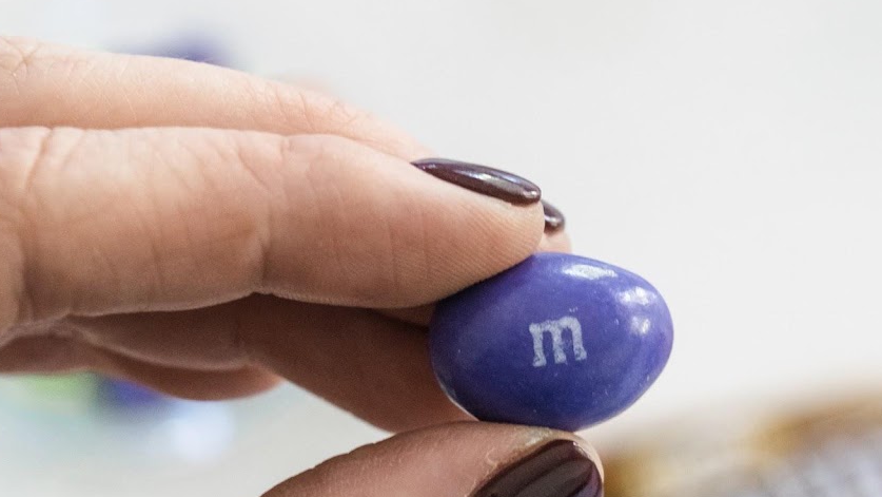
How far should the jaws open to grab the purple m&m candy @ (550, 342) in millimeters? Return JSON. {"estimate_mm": 15}
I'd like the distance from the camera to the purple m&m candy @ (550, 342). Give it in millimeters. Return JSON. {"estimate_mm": 148}
